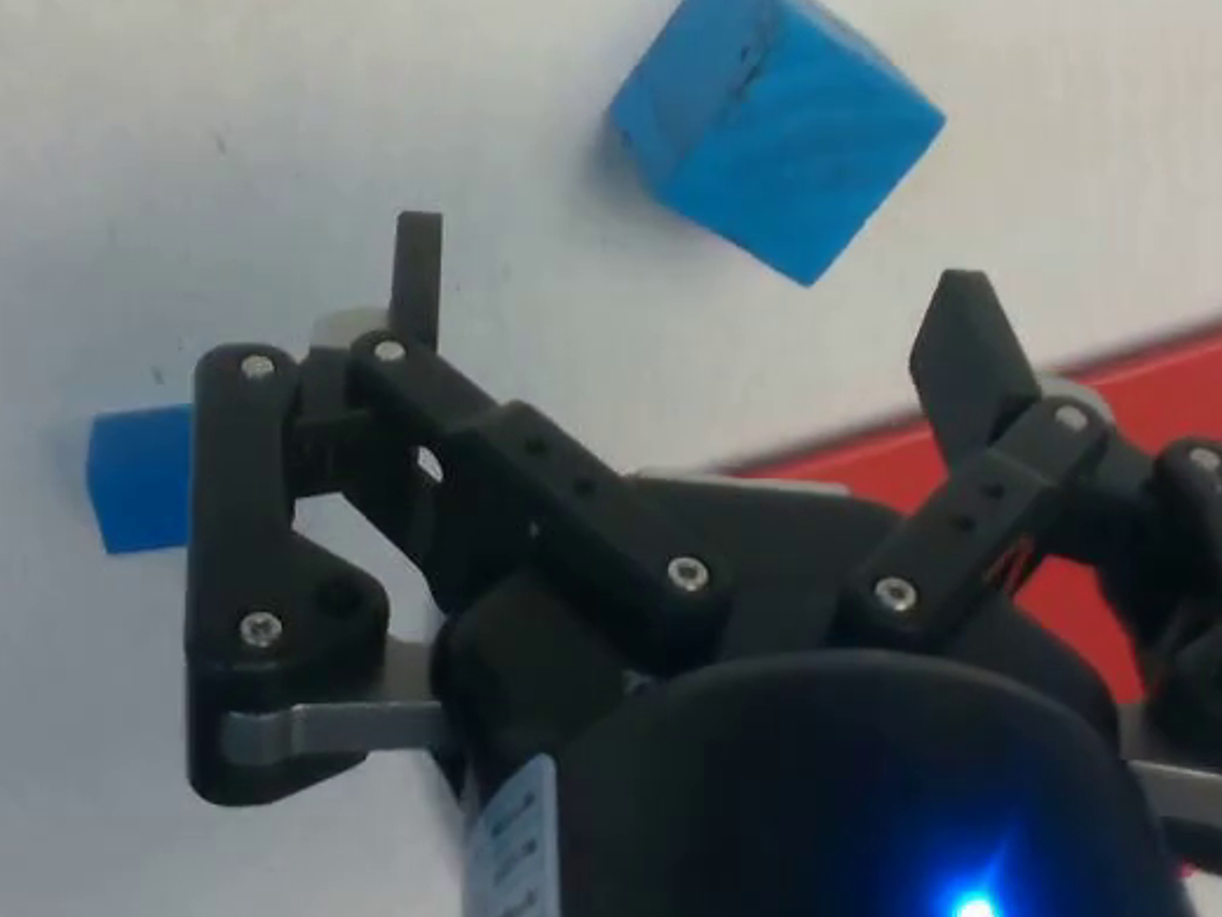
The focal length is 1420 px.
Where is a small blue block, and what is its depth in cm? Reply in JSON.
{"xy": [763, 118], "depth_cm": 31.3}
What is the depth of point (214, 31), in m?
0.338
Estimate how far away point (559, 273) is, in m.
0.388
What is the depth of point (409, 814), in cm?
50.7
